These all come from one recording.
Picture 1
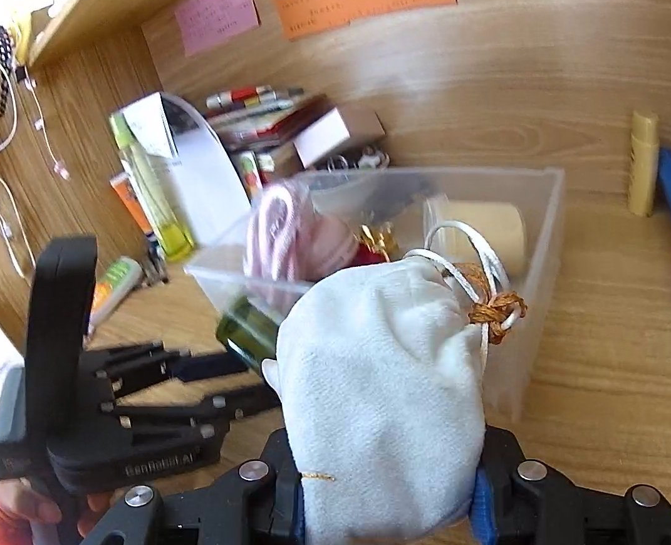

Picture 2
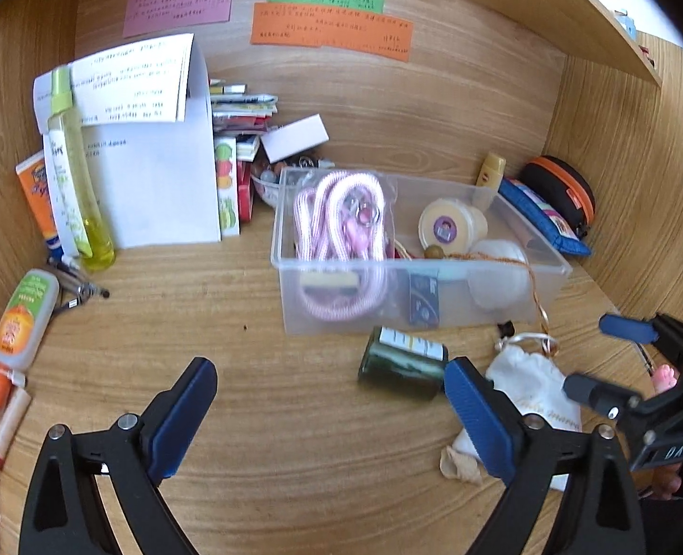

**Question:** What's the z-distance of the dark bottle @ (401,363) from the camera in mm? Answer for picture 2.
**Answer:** Its depth is about 168 mm.

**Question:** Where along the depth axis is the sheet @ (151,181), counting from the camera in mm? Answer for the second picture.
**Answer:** Roughly 235 mm from the viewpoint.

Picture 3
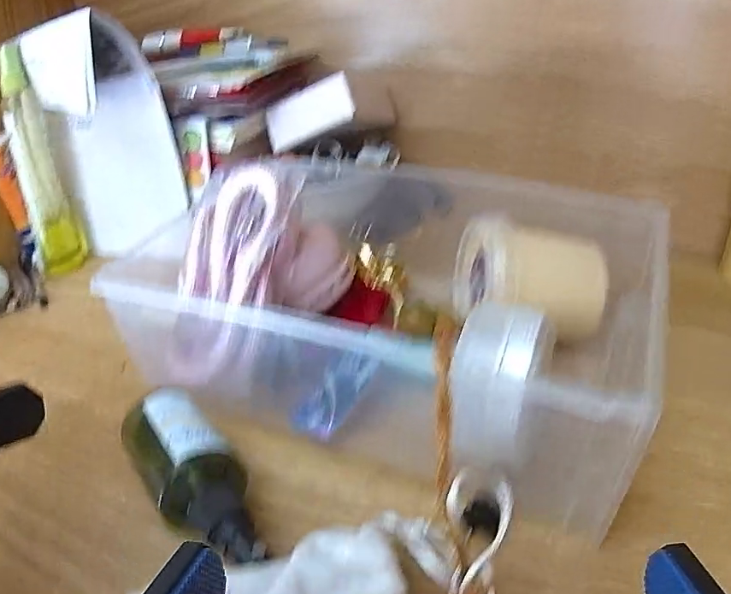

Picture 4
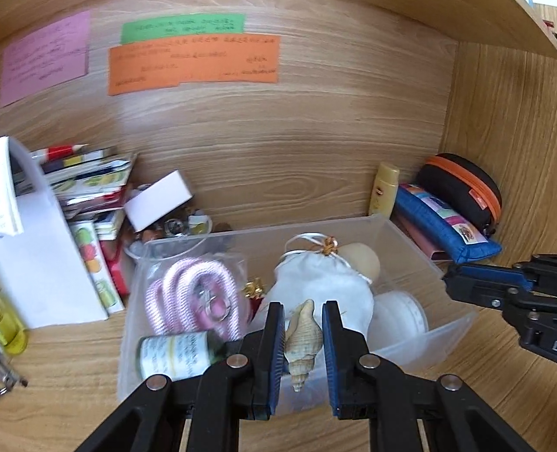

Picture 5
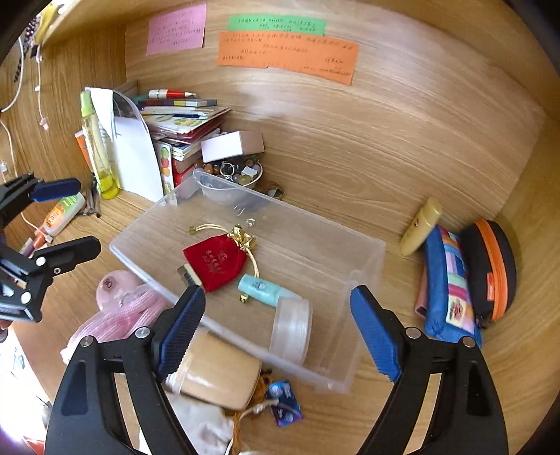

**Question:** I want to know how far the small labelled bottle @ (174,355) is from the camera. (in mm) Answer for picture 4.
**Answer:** Depth: 130 mm.

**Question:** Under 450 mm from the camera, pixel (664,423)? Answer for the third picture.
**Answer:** yes

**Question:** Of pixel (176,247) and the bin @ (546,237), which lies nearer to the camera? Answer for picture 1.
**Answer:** Going with the bin @ (546,237).

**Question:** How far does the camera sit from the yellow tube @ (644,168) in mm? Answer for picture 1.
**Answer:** Close to 253 mm.

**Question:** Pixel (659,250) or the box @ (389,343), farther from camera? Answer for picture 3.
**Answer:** That would be pixel (659,250).

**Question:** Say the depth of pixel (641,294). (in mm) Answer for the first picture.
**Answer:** Approximately 218 mm.

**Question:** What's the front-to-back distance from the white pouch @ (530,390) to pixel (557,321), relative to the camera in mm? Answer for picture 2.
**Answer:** About 121 mm.

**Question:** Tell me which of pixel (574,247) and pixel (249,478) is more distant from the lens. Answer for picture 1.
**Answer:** Pixel (574,247) is more distant.

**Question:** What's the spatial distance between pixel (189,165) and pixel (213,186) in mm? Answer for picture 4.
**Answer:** Around 43 mm.

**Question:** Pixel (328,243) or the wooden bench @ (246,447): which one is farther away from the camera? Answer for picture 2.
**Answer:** Pixel (328,243), I'd say.

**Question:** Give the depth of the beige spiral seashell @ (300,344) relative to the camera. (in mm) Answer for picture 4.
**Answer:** 116 mm from the camera.

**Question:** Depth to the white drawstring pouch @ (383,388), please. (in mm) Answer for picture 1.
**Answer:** Roughly 84 mm from the viewpoint.

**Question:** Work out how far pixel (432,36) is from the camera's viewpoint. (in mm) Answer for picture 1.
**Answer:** Looks like 333 mm.

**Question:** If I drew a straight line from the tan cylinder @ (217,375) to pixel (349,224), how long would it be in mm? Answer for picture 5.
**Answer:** They're about 304 mm apart.

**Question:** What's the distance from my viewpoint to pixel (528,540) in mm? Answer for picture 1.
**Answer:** Approximately 56 mm.

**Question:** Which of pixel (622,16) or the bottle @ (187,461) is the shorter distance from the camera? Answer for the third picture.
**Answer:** The bottle @ (187,461) is nearer.

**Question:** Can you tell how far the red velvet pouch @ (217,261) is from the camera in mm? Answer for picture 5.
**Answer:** The red velvet pouch @ (217,261) sits about 261 mm away.

